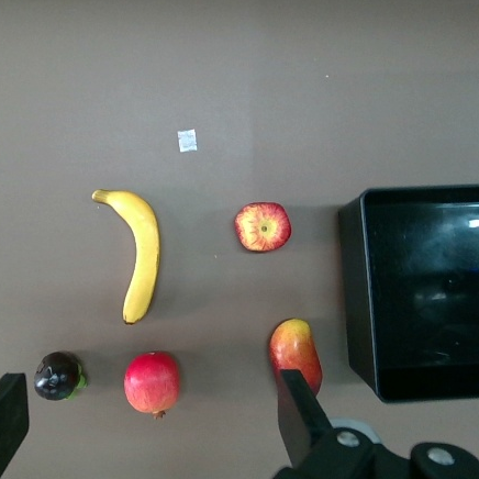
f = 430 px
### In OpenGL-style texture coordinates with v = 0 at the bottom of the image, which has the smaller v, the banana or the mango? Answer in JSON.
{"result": "the mango"}

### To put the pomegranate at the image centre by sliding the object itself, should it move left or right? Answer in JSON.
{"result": "right"}

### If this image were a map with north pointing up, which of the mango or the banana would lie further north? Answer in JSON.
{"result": "the banana"}

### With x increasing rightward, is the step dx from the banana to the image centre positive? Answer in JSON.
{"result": "yes"}

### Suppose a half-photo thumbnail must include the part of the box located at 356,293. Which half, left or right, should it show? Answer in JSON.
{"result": "right"}

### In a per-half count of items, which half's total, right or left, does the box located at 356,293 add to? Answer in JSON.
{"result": "right"}

